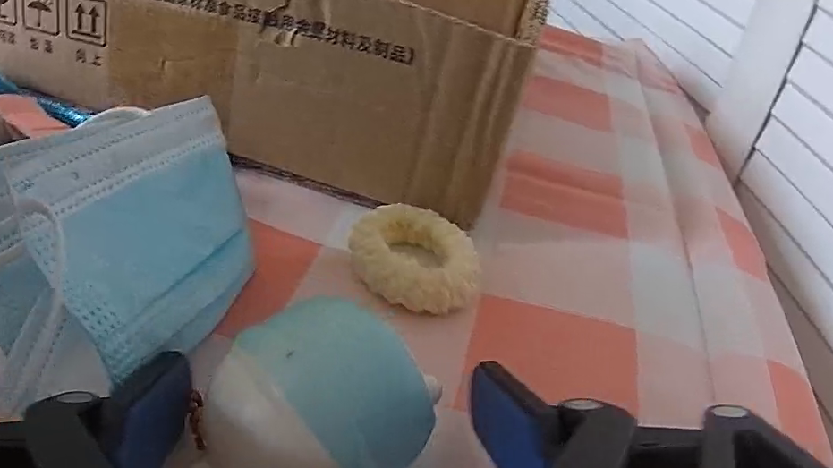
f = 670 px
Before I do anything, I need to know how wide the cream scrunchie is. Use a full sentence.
The real-world width of the cream scrunchie is close to 4.4 centimeters.

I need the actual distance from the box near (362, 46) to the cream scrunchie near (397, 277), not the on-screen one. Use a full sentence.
The real-world distance between the box near (362, 46) and the cream scrunchie near (397, 277) is approximately 7.5 centimeters.

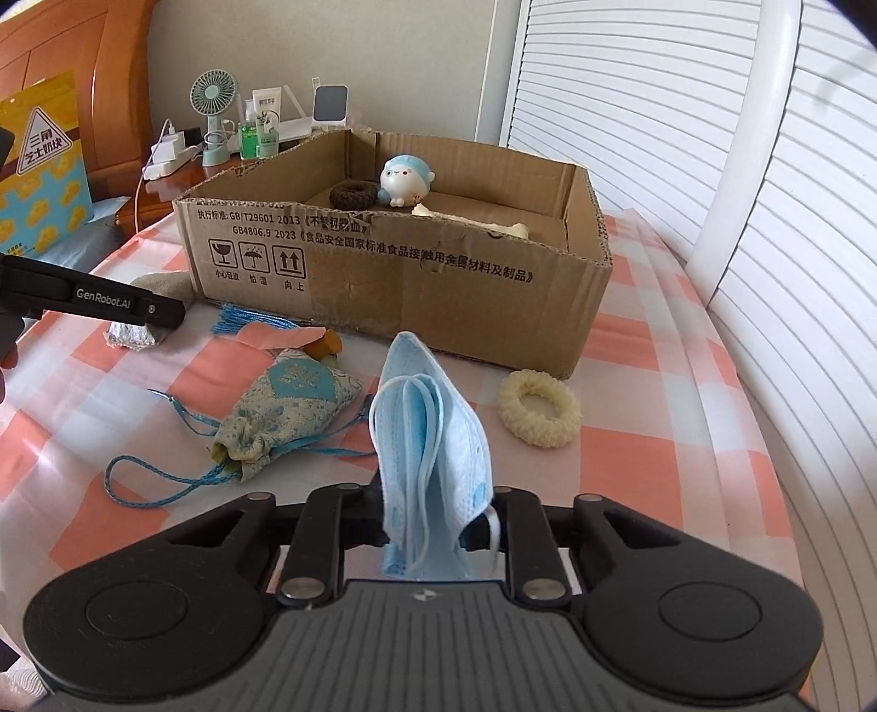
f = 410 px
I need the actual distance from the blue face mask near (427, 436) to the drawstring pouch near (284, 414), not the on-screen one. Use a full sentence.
The real-world distance between the blue face mask near (427, 436) and the drawstring pouch near (284, 414) is approximately 7.8 centimeters.

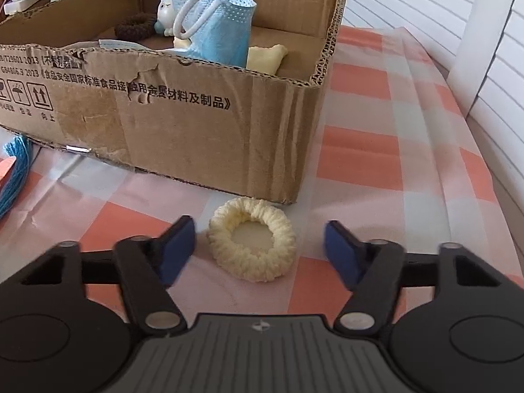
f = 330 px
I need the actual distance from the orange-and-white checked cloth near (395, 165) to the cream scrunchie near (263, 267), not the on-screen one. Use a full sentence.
The real-world distance between the orange-and-white checked cloth near (395, 165) and the cream scrunchie near (263, 267) is approximately 11.9 centimeters.

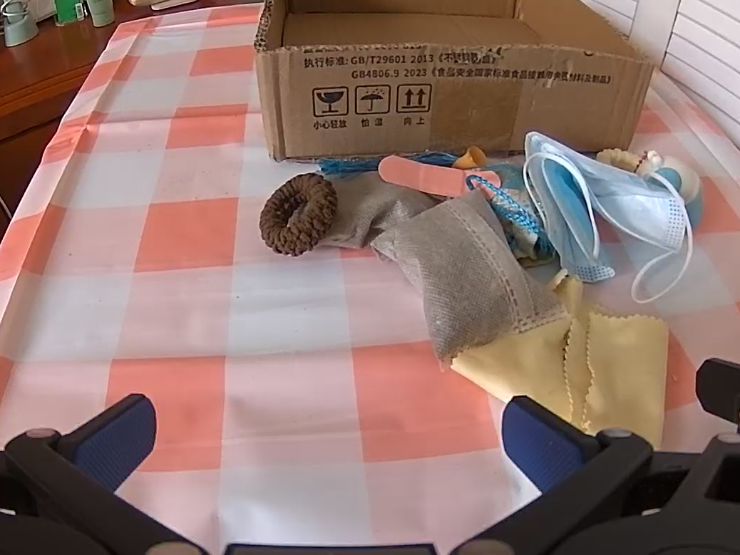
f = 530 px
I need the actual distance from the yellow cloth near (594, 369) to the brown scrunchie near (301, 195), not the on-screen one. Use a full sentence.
The real-world distance between the yellow cloth near (594, 369) and the brown scrunchie near (301, 195) is approximately 16.8 centimeters.

